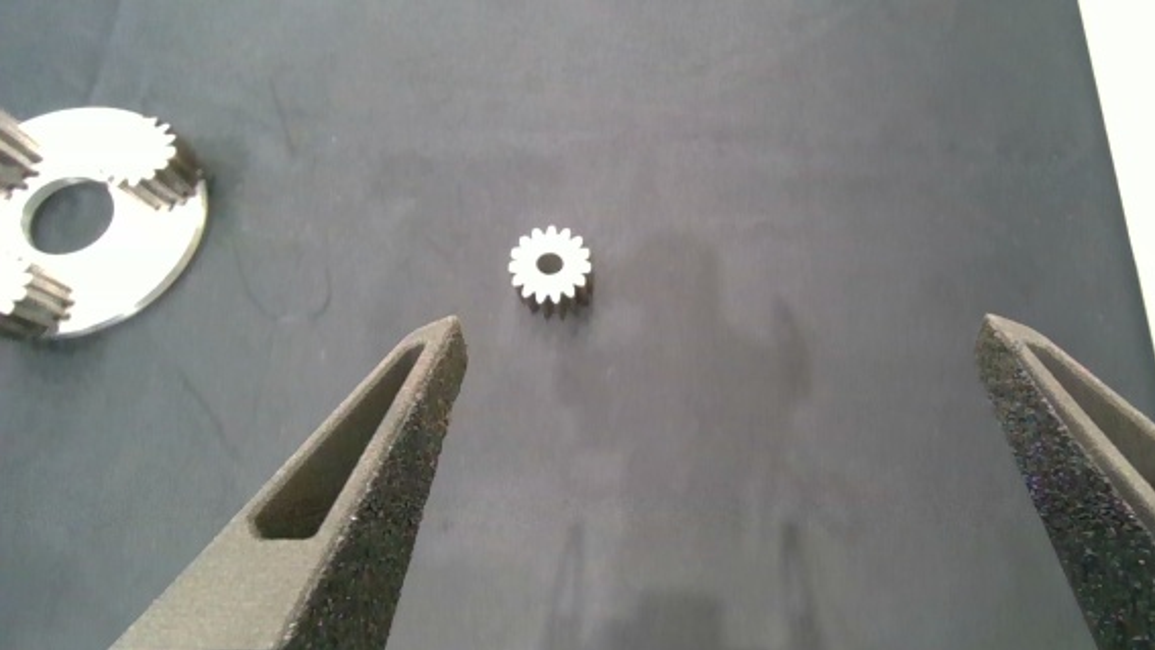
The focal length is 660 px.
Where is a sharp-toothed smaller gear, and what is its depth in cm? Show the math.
Position in the image: (35, 302)
Edge pixels: (35, 265), (35, 337)
Size in the image = 337 − 265 = 72 px
Real size ≈ 3.6 cm
Distance from the camera = focal length × real size ÷ size in the image = 660 × 3.6 ÷ 72 = 33.0 cm
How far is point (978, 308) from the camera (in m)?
0.368
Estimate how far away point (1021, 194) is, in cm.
39.0
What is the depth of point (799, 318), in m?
0.363
